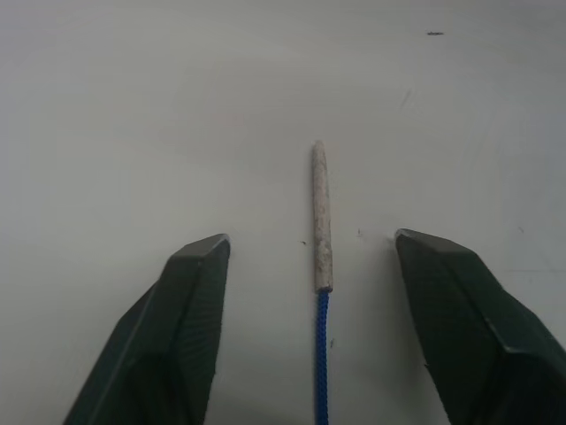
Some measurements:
Operator: If you stretched a string from the point at <315, 134> straight to the point at <330, 383>, how long would it be? (in inches) Tell me briefly.
Robot: Estimated: 3.2 inches.
Operator: Next: the point at <532, 341> or the point at <282, 393>, which is closer to the camera? Answer in a sentence.
Robot: The point at <532, 341> is nearer the lens.
Operator: Is the point at <271, 346> further back in the scene than the point at <315, 134>? Write 1 for yes and 0 for no.
Robot: 0
